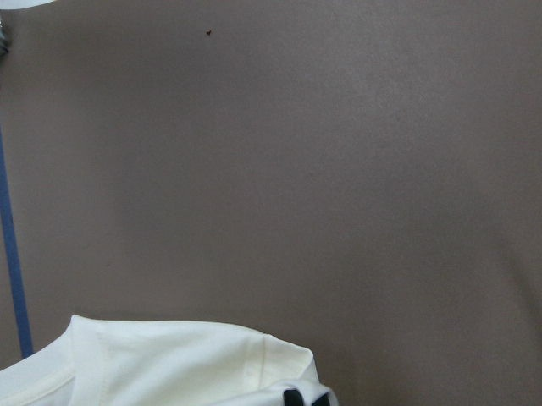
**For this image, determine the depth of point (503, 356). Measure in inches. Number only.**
8.2

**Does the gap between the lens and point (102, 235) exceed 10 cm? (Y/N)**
Y

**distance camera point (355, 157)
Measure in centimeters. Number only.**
24.1

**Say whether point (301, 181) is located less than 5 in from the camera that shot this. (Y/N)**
N

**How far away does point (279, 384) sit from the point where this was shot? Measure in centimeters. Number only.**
18.0

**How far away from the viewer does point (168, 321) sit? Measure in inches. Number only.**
9.9

